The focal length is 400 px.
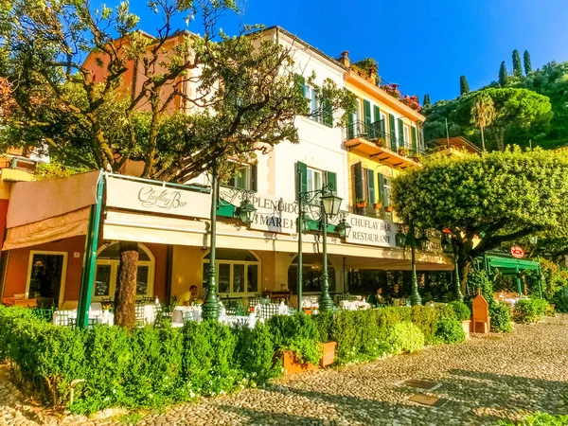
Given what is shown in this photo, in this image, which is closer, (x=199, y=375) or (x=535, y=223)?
(x=199, y=375)

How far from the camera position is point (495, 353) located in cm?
1015

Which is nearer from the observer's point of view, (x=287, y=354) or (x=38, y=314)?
(x=287, y=354)

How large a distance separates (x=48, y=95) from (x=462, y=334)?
41.8 feet

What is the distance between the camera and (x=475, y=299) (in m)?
14.1

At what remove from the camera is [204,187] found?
9.77 m

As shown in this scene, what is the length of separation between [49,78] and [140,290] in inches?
284

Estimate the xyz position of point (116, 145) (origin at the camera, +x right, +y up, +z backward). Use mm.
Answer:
(-4100, 1661, -9750)

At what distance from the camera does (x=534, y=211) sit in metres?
13.4

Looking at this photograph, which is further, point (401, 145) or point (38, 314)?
point (401, 145)

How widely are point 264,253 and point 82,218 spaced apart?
928 cm

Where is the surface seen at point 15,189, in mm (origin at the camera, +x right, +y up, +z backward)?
(-7119, 615, -10539)

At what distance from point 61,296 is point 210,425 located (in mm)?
8746

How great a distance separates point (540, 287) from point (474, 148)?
464 inches

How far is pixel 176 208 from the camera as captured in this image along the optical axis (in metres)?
8.43

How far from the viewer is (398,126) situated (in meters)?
21.2

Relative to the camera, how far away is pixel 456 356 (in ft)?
31.9

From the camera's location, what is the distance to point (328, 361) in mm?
8086

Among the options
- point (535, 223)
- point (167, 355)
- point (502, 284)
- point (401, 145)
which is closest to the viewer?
point (167, 355)

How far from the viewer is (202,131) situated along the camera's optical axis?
9.83 m

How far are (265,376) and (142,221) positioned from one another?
366cm

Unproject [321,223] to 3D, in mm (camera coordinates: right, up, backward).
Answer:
(1123, -327, -11930)

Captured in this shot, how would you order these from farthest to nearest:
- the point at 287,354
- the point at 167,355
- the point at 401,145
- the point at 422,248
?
the point at 401,145
the point at 422,248
the point at 287,354
the point at 167,355
